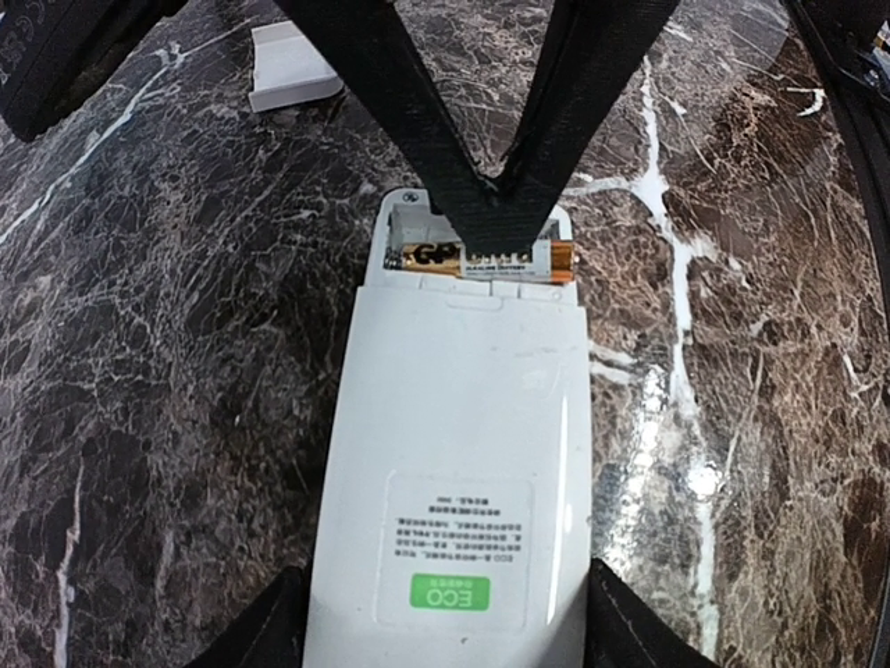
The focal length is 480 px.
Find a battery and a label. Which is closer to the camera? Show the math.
Battery: pixel (548, 263), depth ~ 11.2 cm
Label: pixel (465, 529), depth ~ 8.6 cm
Depths: 8.6 < 11.2
Answer: label
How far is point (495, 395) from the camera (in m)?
0.10
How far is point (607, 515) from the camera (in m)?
0.10
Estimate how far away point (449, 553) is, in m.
0.08
